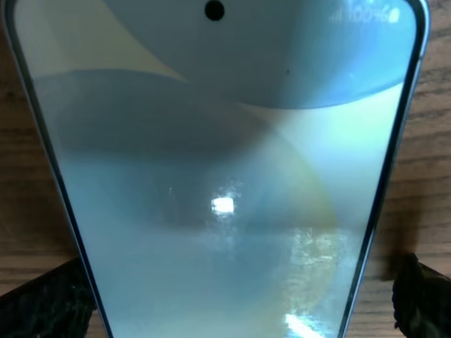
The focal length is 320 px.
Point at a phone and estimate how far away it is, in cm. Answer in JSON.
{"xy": [221, 96], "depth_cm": 6.5}
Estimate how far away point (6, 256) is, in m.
0.10
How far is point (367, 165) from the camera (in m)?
0.07
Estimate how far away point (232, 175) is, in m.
0.07
